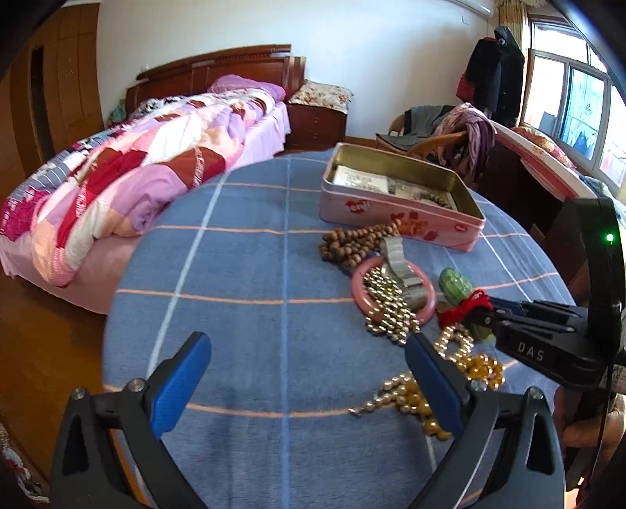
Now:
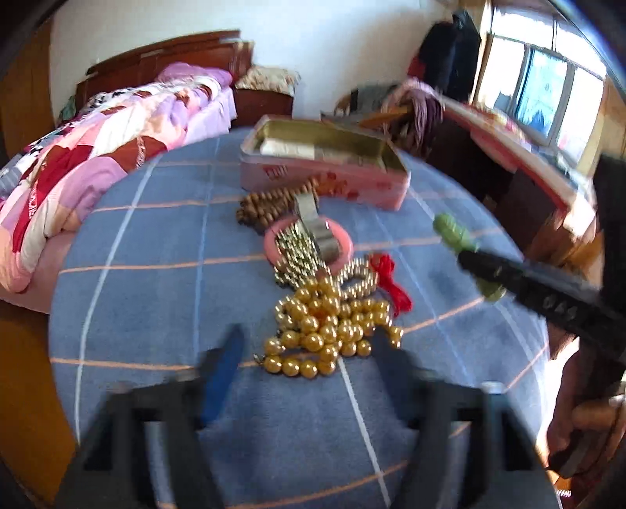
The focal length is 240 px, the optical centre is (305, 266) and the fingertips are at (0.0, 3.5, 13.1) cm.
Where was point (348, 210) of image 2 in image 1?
[427, 252]
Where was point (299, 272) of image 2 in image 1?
[396, 323]
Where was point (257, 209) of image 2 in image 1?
[343, 247]
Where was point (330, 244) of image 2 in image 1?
[420, 292]
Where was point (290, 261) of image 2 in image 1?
[383, 309]
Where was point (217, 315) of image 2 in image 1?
[307, 361]
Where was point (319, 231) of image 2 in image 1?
[410, 279]
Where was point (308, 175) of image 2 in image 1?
[391, 214]
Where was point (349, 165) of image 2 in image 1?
[424, 201]
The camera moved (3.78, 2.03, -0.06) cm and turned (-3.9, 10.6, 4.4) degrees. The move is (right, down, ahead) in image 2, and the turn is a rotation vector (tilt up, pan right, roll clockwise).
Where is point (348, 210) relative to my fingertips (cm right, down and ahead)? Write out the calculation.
Same point in image 1: (427, 252)
Lens distortion: too large to triangulate
Depth by eye ≈ 26.0 cm
Right of the camera ≈ 4.8 cm
Down from the camera ≈ -6.2 cm
Offset = (right, down, depth) - fingertips = (4.8, -6.2, 26.0) - (0.0, 3.5, 13.1) = (4.8, -9.7, 12.9) cm
Is that point where the fingertips would close? no
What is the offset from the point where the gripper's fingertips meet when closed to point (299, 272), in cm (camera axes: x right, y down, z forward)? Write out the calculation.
Same point in image 1: (396, 323)
Lens distortion: too large to triangulate
Depth by eye ≈ 18.0 cm
Right of the camera = (x - centre x) · depth / focal length = (299 - 305) · 18.0 / 240 = -0.5 cm
Down from the camera = (y - centre y) · depth / focal length = (272 - 266) · 18.0 / 240 = 0.5 cm
Offset = (right, down, depth) - fingertips = (-0.5, 0.5, 18.0) - (0.0, 3.5, 13.1) = (-0.5, -3.0, 4.9) cm
Is that point where the fingertips would close? no
